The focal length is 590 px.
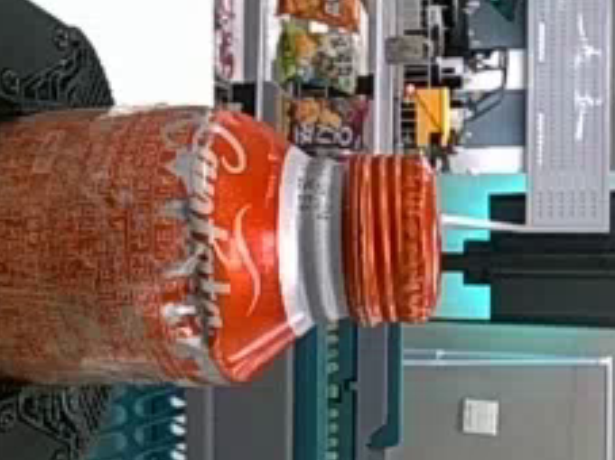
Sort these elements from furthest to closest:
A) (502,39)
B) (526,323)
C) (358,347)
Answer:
(502,39)
(526,323)
(358,347)

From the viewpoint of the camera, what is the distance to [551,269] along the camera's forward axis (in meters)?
1.397

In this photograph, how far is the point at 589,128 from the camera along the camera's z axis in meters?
1.419

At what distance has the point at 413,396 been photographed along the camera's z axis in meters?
2.261

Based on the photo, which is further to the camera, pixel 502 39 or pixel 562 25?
pixel 502 39

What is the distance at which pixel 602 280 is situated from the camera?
1407 mm

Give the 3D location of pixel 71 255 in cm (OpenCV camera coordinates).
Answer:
(-4.8, 0.5, 12.1)

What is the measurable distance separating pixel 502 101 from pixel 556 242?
7.420 metres

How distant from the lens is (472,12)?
8.286 meters

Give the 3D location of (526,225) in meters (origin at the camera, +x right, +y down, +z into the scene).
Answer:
(0.548, -0.010, 1.446)

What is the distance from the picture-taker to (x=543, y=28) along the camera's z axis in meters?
1.453

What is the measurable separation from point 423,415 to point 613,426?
0.681 m

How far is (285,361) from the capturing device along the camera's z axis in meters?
0.239

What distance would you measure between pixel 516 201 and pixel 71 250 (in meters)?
1.558

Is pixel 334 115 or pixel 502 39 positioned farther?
pixel 502 39

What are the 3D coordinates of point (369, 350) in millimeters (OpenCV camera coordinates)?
(56, 108, 522)

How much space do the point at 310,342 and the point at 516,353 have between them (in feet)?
6.905

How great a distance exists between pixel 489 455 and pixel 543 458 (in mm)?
195

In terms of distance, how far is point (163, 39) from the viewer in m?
0.616

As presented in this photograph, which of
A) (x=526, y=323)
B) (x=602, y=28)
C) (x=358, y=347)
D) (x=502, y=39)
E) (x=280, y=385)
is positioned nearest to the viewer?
(x=280, y=385)

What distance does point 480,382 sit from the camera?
2192 mm

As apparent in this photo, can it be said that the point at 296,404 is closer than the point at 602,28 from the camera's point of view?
Yes

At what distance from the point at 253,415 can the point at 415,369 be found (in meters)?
2.125
